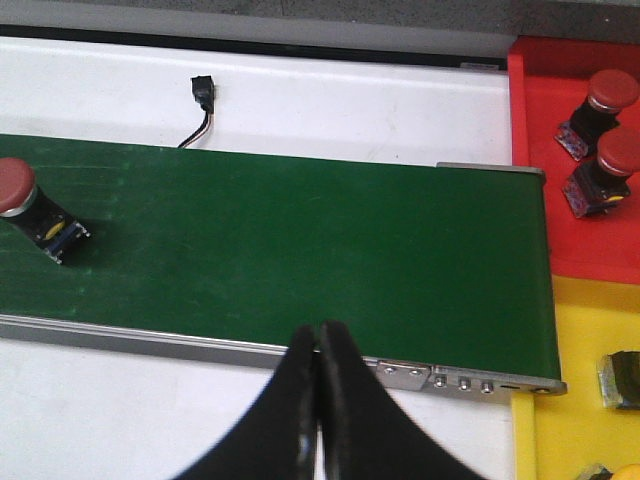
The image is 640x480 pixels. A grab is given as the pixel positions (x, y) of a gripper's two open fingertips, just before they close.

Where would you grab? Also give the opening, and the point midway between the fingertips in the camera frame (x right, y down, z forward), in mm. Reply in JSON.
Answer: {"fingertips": [[184, 99], [224, 96]], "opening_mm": 41, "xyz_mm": [-114, -133, 503]}

